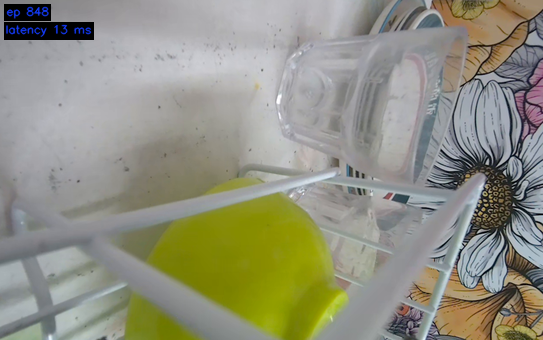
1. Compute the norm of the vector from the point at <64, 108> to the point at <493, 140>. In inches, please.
22.1 inches
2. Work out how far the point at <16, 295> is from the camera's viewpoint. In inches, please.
3.9 inches
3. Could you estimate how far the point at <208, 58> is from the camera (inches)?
5.6 inches
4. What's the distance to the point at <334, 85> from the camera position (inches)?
6.8 inches
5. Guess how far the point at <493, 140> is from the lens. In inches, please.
18.7 inches
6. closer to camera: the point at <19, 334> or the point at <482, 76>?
the point at <19, 334>
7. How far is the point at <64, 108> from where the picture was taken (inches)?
3.9 inches
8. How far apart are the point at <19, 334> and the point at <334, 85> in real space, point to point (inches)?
7.2 inches
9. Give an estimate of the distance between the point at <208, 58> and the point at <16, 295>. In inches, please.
4.7 inches
